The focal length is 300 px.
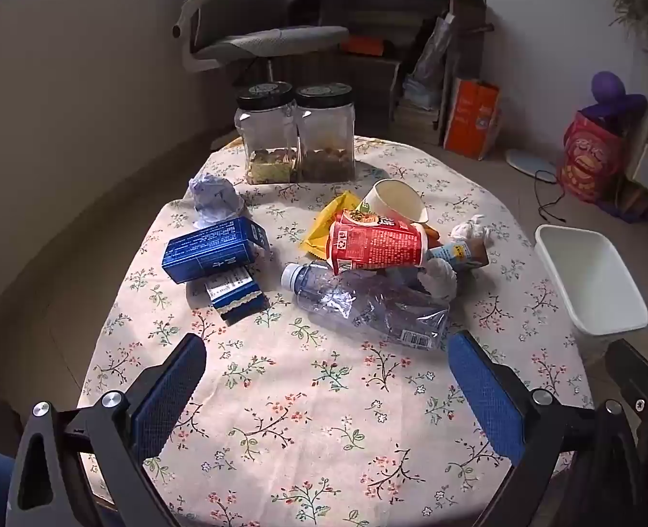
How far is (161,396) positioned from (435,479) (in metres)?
0.242

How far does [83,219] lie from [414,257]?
115.4cm

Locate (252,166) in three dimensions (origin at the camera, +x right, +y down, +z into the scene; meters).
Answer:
(-0.122, -0.164, 0.475)

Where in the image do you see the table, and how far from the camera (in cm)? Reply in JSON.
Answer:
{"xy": [314, 417], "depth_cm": 24.7}

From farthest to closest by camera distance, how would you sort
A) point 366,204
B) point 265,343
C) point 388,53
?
point 388,53
point 366,204
point 265,343

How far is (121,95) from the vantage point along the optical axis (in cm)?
76.7

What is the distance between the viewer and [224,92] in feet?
3.626

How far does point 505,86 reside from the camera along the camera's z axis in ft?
3.316

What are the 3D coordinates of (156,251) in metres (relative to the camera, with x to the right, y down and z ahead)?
(-0.256, -0.017, 0.401)

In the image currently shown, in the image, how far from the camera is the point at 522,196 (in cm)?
91.3

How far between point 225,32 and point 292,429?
1200 mm

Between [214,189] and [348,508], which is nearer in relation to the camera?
[348,508]

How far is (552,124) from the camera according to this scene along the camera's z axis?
986 millimetres

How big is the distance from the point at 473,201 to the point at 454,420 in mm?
354

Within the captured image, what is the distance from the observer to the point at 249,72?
36.12 inches

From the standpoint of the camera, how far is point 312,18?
3.409 feet

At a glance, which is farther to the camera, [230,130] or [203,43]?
[230,130]

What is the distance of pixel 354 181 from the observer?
498 mm
